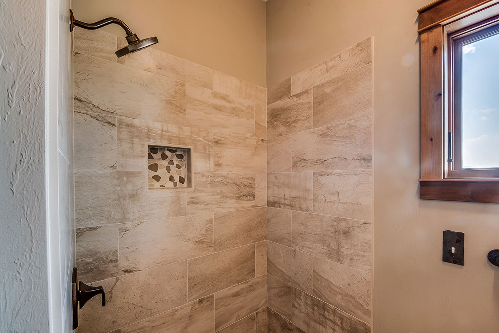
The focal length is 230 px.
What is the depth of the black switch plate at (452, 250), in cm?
89.1
